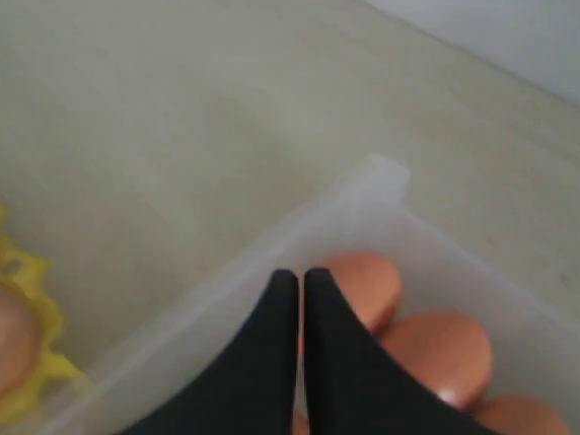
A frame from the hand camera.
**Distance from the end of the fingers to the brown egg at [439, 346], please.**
10.2 centimeters.

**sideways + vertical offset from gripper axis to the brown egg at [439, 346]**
Right: 5.4 centimeters and down: 6.3 centimeters.

